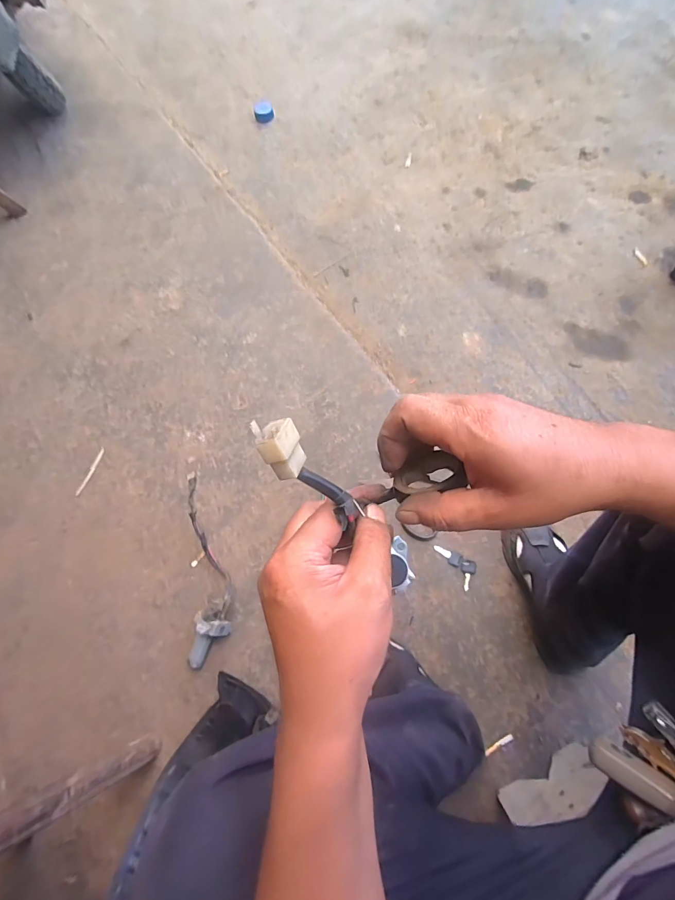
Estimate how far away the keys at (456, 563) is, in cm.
75.7
